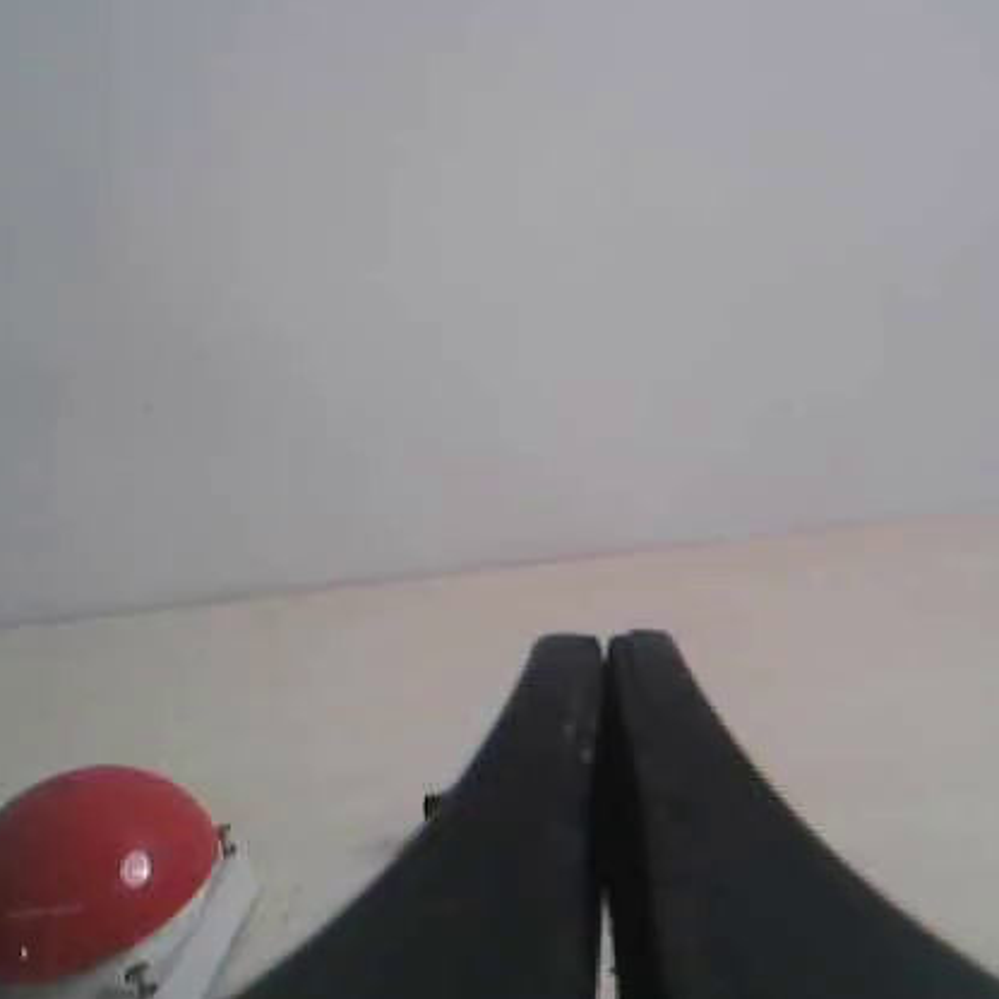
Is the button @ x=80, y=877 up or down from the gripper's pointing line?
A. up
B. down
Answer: B. down
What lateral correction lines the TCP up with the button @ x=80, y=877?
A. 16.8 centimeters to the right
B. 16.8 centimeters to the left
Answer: B. 16.8 centimeters to the left
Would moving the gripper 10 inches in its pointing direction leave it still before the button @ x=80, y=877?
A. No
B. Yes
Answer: A. No
